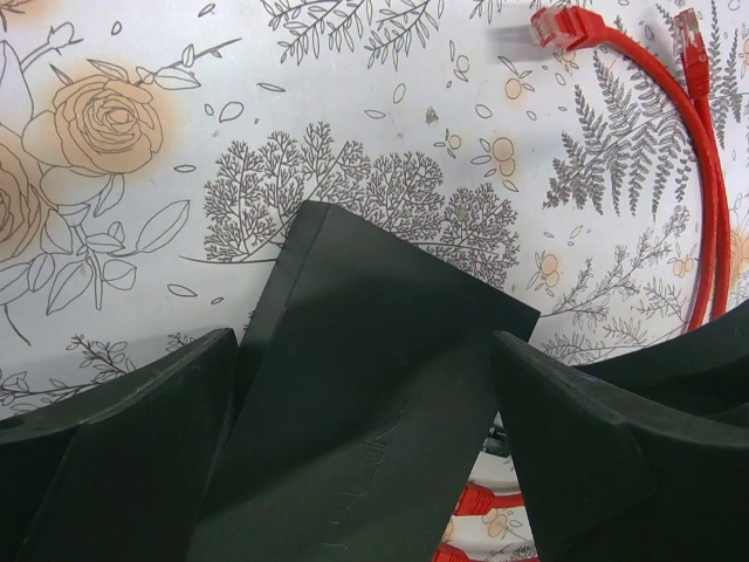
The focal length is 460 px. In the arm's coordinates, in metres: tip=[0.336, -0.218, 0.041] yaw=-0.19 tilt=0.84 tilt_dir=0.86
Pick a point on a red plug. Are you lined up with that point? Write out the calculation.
Red plug: pixel (574, 28)
Going straight down, the gripper lands at: (361, 340)
Offset right in the picture ≈ 0.101 m
Offset up in the picture ≈ 0.113 m
Picture right, in the arm's axes = (cos(yaw), sin(yaw)) = (cos(-0.19), sin(-0.19)) = (0.982, -0.189)
Picture up, in the arm's axes = (-sin(yaw), cos(yaw)) = (0.189, 0.982)
Move = offset right × picture right + offset up × picture up = 0.101 × (0.982, -0.189) + 0.113 × (0.189, 0.982) = (0.121, 0.092) m
New position = tip + move = (0.336, -0.218) + (0.121, 0.092) = (0.457, -0.126) m
Length of the move = √(0.121² + 0.092²) = 0.152 m
Lined up (within 0.02 m)? 0.152 ≥ 0.02, so no
